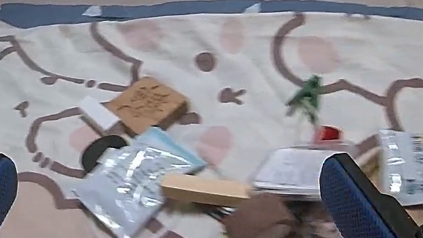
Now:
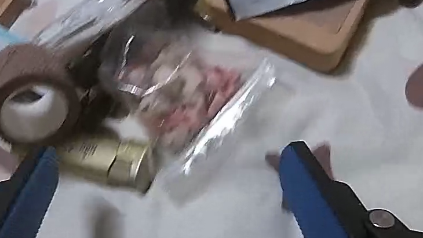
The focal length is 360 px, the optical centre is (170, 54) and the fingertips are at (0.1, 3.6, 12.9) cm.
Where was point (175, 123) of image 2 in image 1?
out of view
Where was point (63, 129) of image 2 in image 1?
out of view
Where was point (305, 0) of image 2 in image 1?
[418, 204]
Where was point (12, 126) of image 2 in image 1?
out of view
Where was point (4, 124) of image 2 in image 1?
out of view
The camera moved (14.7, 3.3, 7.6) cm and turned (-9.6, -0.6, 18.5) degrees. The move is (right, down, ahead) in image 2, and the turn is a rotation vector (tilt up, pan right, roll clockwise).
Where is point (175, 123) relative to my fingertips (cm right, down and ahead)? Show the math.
In image 1: out of view, so can't triangulate
Estimated depth ≈ 12.7 cm
Right of the camera = (x - centre x) · depth / focal length = (175 - 170) · 12.7 / 360 = 0.2 cm
Down from the camera = (y - centre y) · depth / focal length = (123 - 54) · 12.7 / 360 = 2.4 cm
Offset = (right, down, depth) - fingertips = (0.2, 2.4, 12.7) - (0.1, 3.6, 12.9) = (0.1, -1.2, -0.2) cm
Between the fingers? maybe
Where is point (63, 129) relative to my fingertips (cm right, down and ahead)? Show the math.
In image 1: out of view, so can't triangulate
Estimated depth ≈ 14.6 cm
Right of the camera ≈ -4.6 cm
Down from the camera ≈ 3.2 cm
Offset = (right, down, depth) - fingertips = (-4.6, 3.2, 14.6) - (0.1, 3.6, 12.9) = (-4.7, -0.4, 1.7) cm
Between the fingers? no
